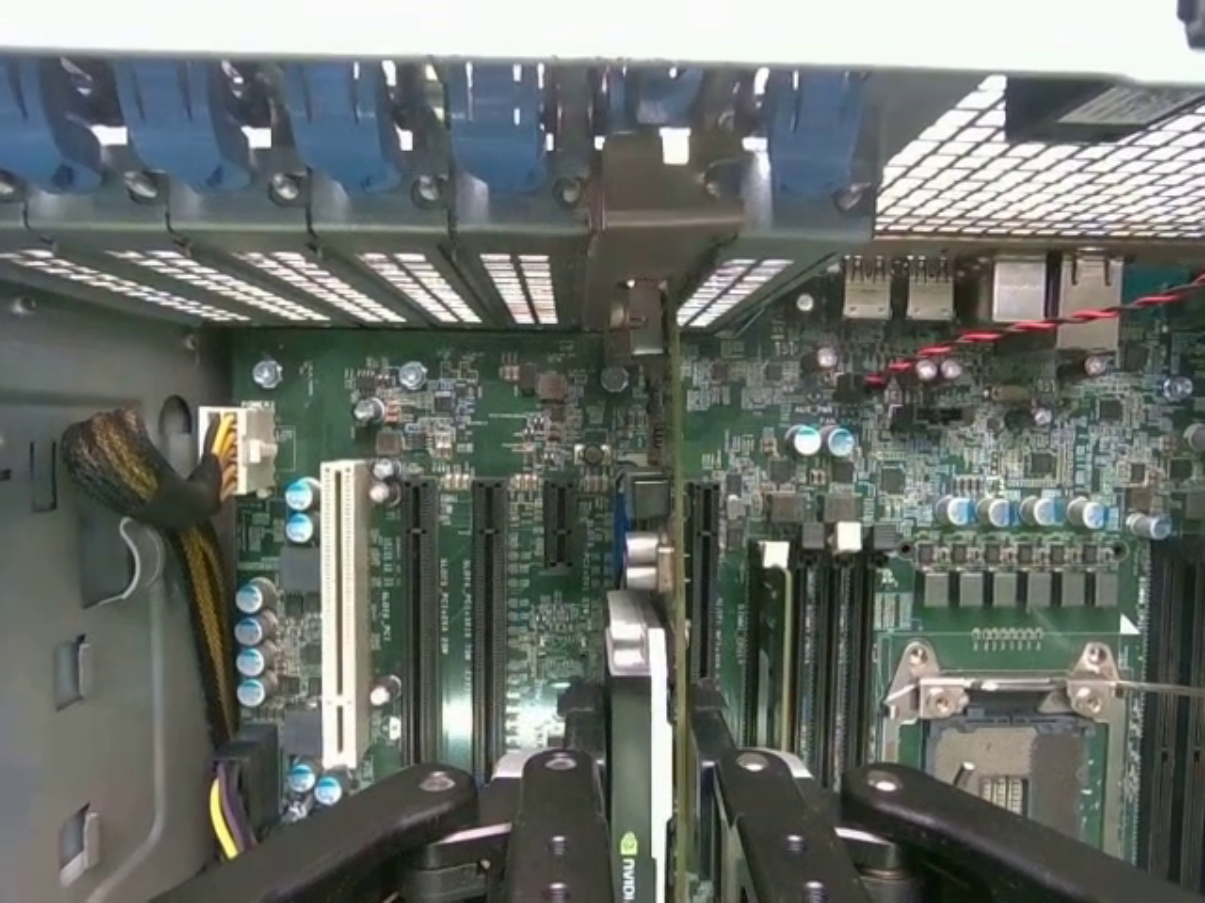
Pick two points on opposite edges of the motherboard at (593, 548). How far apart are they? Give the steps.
Real span ≈ 27.6 cm
Edges: (239, 533), (1149, 574)
Span in the image = √((1149 - 239)² + (574 - 533)²) = 911 px
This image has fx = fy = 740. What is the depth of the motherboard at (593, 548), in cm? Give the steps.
Depth = focal length · real span / span in the image = 740 · 27.6 / 911 = 22.4 cm
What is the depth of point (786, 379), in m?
0.22
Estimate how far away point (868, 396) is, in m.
0.22
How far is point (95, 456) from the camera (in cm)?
14.7
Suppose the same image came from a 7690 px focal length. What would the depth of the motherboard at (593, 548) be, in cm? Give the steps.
Depth = focal length · real span / span in the image = 7690 · 27.6 / 911 = 233.0 cm
